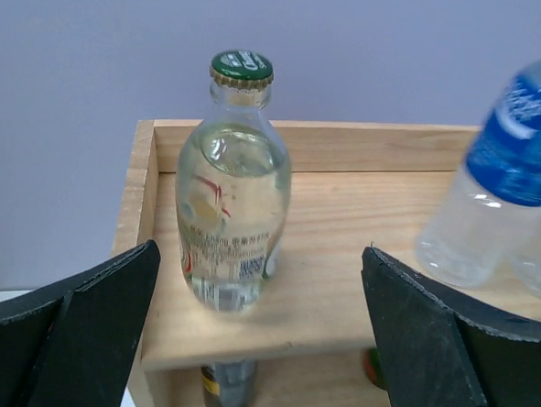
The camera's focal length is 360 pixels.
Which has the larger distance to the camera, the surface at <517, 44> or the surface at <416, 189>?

The surface at <517, 44>

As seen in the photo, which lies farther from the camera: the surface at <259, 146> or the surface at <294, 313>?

The surface at <294, 313>

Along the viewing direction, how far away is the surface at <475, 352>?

~2.6 in

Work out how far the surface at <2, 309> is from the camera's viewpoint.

~3.1 in

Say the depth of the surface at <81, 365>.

~3.6 in

